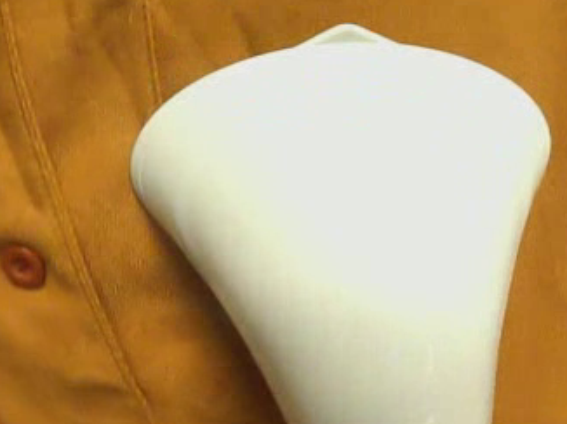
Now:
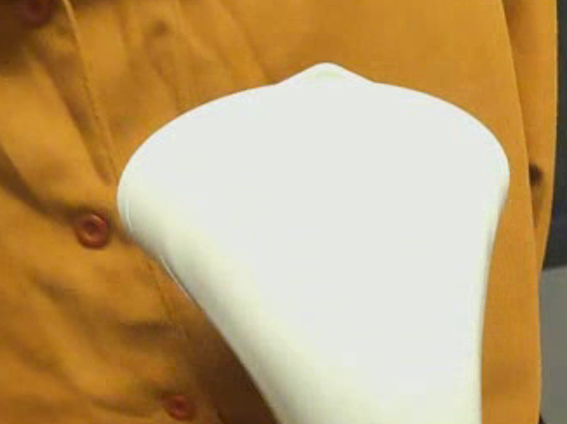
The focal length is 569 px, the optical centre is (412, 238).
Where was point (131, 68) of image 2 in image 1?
[74, 51]
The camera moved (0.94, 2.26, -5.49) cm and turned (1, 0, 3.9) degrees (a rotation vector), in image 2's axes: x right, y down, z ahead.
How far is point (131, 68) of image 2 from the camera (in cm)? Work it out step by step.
In image 1: (74, 51)
Lens distortion: too large to triangulate
Estimated depth: about 17.5 cm
